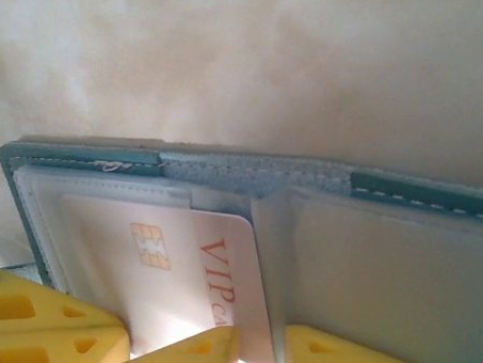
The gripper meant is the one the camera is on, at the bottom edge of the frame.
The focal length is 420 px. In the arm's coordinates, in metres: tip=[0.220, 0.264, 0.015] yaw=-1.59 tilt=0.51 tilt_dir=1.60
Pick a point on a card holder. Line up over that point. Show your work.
Card holder: at (469, 283)
Where the gripper would land: (261, 345)
Error right in the picture ≈ 0.035 m
Error up in the picture ≈ 0.030 m
Picture right, in the arm's axes = (cos(yaw), sin(yaw)) = (cos(-1.59), sin(-1.59)) = (-0.019, -1.000)
Picture up, in the arm's axes = (-sin(yaw), cos(yaw)) = (1.000, -0.019)
Move = error right × picture right + error up × picture up = 0.035 × (-0.019, -1.000) + 0.030 × (1.000, -0.019) = (0.029, -0.036) m
New position = tip + move = (0.220, 0.264) + (0.029, -0.036) = (0.249, 0.228) m
Length of the move = √(0.029² + (-0.036)²) = 0.046 m
Lined up before moving (within 0.02 m)? 0.046 ≥ 0.02, so no
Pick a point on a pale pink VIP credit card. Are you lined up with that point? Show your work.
Pale pink VIP credit card: at (176, 270)
Where the gripper would land: (261, 345)
Error right in the picture ≈ -0.021 m
Error up in the picture ≈ 0.014 m
Picture right, in the arm's axes = (cos(yaw), sin(yaw)) = (cos(-1.59), sin(-1.59)) = (-0.019, -1.000)
Picture up, in the arm's axes = (-sin(yaw), cos(yaw)) = (1.000, -0.019)
Move = error right × picture right + error up × picture up = -0.021 × (-0.019, -1.000) + 0.014 × (1.000, -0.019) = (0.014, 0.021) m
New position = tip + move = (0.220, 0.264) + (0.014, 0.021) = (0.234, 0.285) m
Length of the move = √(0.014² + 0.021²) = 0.025 m
Lined up (within 0.02 m)? 0.025 ≥ 0.02, so no
